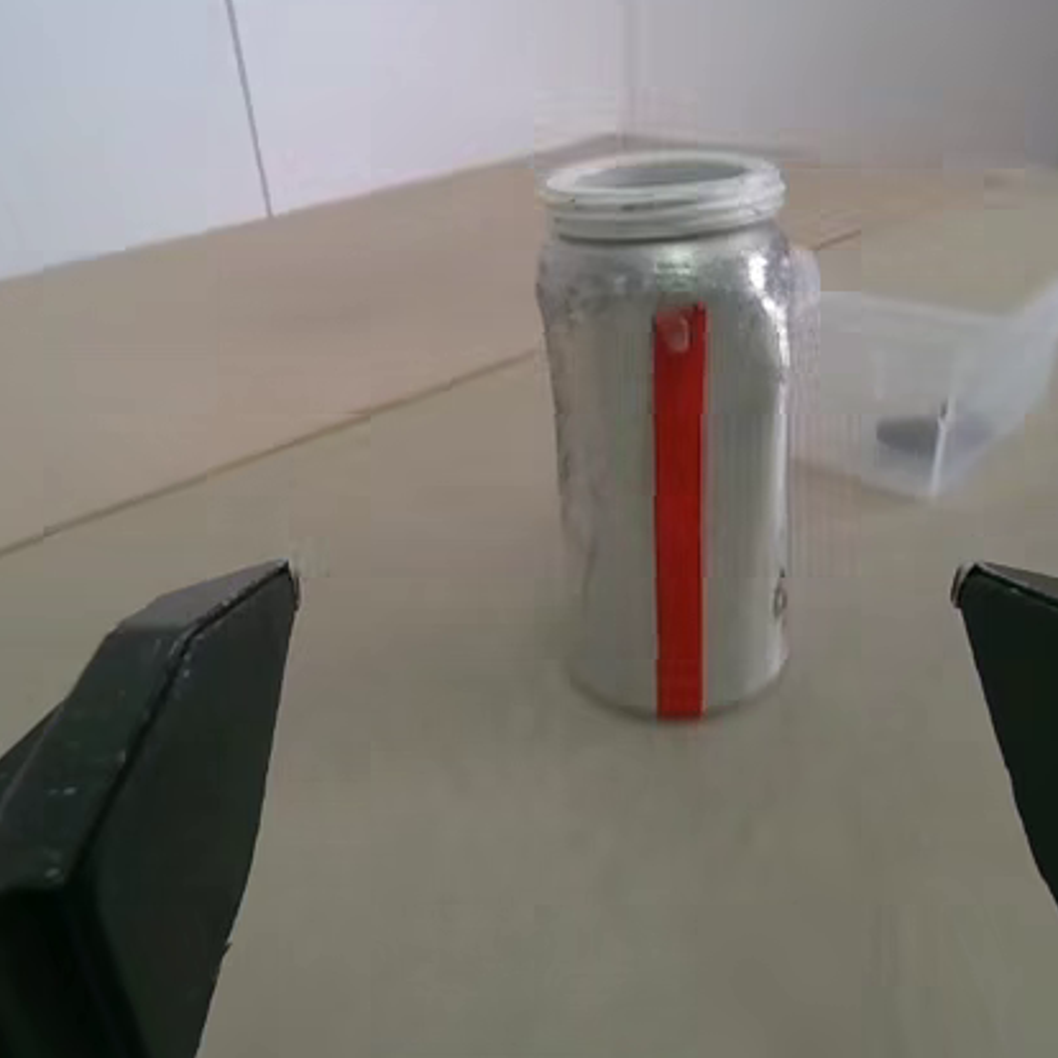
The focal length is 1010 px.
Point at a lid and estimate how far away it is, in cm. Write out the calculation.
Pixel: (663, 192)
Edge pixels: (543, 195), (783, 195)
Apparent size = 783 - 543 = 240 px
True size ≈ 4.3 cm
Depth = focal length · true size / apparent size = 1010 · 4.3 / 240 = 18.1 cm
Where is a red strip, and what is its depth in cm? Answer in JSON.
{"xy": [678, 330], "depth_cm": 17.6}
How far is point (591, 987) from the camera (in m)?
0.154
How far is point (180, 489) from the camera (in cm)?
33.4
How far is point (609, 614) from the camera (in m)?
0.208
